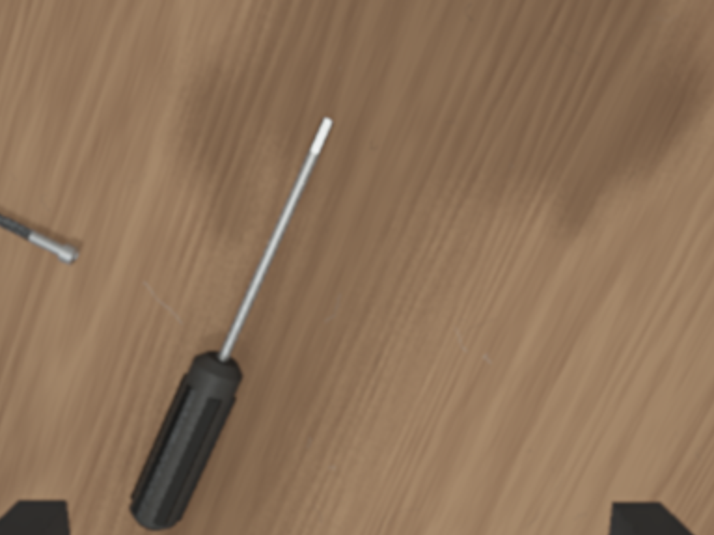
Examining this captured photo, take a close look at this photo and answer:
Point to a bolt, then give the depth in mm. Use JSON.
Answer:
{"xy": [34, 237], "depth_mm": 201}

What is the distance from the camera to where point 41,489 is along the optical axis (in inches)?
8.66

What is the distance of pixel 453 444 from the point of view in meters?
0.22

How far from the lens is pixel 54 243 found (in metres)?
0.20

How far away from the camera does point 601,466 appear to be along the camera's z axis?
22.8 cm

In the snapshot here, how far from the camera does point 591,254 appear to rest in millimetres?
215

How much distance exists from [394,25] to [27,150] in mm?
114

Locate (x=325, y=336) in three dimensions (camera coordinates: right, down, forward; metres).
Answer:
(-0.010, 0.022, 0.216)

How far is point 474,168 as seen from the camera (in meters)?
0.21

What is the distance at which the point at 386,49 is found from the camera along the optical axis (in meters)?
0.20

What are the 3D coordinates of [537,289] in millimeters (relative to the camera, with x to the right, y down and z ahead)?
(57, 7, 216)

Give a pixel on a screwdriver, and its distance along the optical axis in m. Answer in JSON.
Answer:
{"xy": [205, 394], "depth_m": 0.200}

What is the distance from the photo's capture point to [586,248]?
0.705 feet
